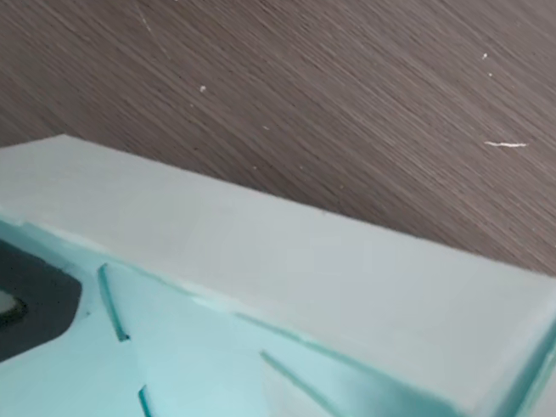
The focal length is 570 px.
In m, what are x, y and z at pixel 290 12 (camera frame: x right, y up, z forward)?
(0.011, 0.101, 0.339)

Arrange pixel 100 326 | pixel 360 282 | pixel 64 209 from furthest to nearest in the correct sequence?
pixel 100 326 → pixel 64 209 → pixel 360 282

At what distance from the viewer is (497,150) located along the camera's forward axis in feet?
0.969

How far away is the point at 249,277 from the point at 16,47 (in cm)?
26.8

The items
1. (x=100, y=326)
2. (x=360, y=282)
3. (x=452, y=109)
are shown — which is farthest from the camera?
(x=452, y=109)

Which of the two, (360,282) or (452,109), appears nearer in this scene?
(360,282)

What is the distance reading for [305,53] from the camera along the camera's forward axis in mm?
325

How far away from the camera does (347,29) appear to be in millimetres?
333

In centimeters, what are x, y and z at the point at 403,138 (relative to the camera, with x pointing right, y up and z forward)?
(6.7, 3.4, 30.0)

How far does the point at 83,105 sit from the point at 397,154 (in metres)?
0.150

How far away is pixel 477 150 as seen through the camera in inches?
11.64

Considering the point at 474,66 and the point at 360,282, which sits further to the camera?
the point at 474,66

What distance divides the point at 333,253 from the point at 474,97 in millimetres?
241

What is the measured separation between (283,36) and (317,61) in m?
0.023

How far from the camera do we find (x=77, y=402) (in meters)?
0.202

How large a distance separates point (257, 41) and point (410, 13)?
0.292 feet

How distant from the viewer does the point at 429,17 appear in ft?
1.105

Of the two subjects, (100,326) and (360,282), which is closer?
(360,282)

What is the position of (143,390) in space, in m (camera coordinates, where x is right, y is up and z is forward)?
(-0.044, -0.061, 0.217)

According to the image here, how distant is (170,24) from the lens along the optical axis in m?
0.335

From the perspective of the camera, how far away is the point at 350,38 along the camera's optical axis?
0.330 metres

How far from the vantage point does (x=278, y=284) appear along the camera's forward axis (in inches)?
3.84

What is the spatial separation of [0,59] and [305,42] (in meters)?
0.142
